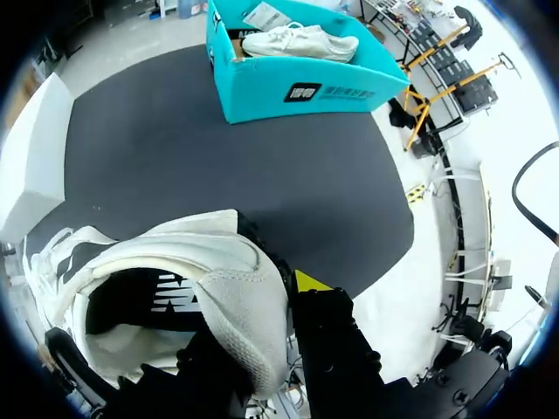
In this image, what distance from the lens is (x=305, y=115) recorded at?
1.176 ft

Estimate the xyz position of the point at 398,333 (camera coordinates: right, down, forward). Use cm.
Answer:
(130.6, 141.4, 134.4)

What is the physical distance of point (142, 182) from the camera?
0.821 ft

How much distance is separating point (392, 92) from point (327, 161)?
253 mm

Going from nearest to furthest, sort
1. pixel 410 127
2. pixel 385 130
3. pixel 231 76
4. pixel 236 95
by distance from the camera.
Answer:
1. pixel 231 76
2. pixel 236 95
3. pixel 385 130
4. pixel 410 127

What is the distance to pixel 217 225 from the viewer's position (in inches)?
4.74

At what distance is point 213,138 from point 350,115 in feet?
1.082

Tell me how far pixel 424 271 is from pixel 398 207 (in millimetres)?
1910

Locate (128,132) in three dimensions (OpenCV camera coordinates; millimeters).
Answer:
(-291, -141, 246)

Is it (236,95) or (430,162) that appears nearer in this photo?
(236,95)

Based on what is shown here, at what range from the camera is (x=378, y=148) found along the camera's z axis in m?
0.413

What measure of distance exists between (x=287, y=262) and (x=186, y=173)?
0.750ft

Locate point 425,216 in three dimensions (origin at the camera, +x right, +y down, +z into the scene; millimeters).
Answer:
(1639, 130, 1602)

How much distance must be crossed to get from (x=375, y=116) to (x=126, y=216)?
199.0 centimetres

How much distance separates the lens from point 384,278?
51.93 inches

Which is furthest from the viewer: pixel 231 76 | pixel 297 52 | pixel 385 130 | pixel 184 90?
pixel 385 130

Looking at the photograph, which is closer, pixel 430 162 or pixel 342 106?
pixel 342 106

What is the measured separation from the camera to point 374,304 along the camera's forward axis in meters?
1.263

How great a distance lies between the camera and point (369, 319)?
48.70 inches

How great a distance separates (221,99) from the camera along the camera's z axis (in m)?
0.291

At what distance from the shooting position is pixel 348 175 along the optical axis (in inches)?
14.51
